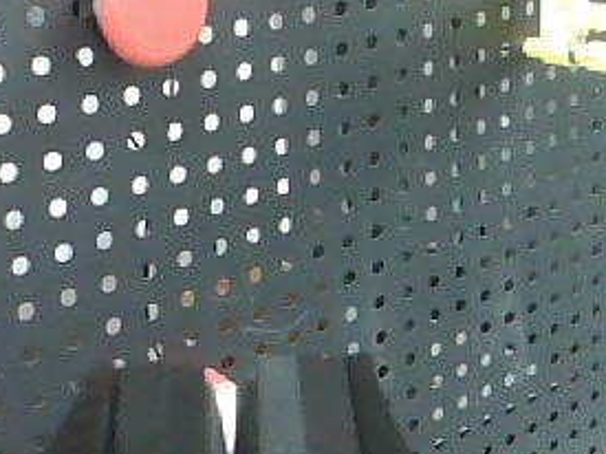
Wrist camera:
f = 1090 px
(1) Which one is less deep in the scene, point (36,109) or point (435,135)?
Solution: point (36,109)
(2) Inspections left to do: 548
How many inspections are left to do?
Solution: There are 548 inspections left to do.
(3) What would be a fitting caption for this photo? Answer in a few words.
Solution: Gripper facing a perforated panel
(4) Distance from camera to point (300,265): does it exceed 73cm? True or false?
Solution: false
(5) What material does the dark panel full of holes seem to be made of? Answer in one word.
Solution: Metal
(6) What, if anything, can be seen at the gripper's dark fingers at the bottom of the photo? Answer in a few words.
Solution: A thin white, red-tipped piece
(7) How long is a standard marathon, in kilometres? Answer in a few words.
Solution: About 42.2 kilometres
